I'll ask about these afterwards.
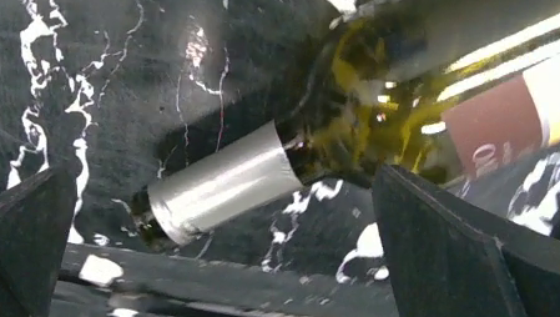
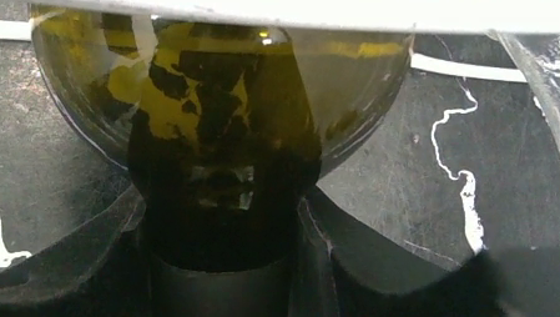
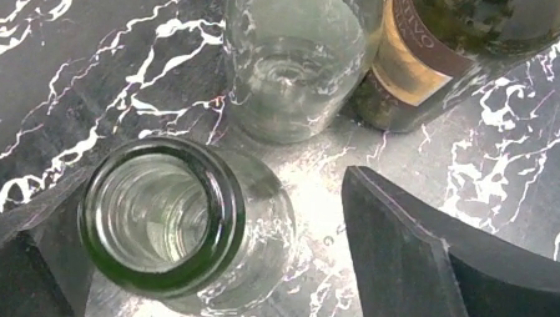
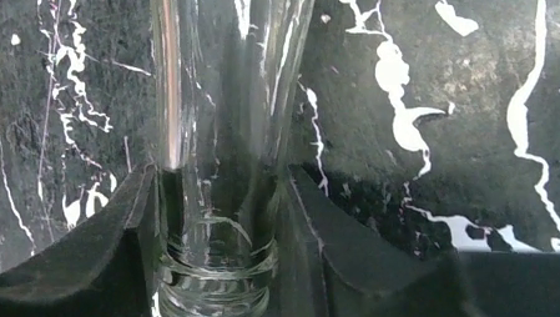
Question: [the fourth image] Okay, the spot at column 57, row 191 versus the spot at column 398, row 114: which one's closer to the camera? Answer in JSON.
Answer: {"result": "spot at column 398, row 114"}

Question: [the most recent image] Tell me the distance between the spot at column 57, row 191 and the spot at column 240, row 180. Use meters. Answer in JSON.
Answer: {"result_m": 0.102}

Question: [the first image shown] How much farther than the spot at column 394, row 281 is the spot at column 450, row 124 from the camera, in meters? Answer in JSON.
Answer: {"result_m": 0.047}

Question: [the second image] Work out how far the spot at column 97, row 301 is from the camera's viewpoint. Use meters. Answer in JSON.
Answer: {"result_m": 0.070}

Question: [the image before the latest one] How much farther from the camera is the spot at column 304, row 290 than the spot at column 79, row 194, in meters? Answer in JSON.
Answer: {"result_m": 0.275}

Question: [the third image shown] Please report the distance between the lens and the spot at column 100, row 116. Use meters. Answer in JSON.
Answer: {"result_m": 0.398}

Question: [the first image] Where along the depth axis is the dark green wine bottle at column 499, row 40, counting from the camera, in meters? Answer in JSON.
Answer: {"result_m": 0.183}

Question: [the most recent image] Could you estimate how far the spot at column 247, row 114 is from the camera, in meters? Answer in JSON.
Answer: {"result_m": 0.129}

